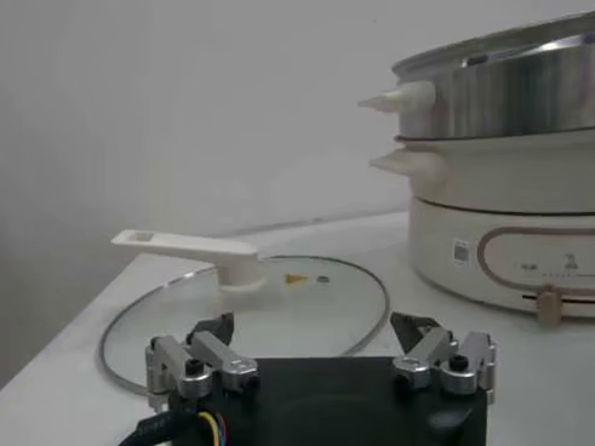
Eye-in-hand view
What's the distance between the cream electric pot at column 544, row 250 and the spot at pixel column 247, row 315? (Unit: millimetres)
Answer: about 260 millimetres
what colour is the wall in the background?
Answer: white or light grey
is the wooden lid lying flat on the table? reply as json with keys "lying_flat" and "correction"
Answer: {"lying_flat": true, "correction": "the lid is clear glass, not wooden"}
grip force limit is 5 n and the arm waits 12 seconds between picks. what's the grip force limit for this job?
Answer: the grip force limit is 5 n.
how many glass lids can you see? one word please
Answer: one
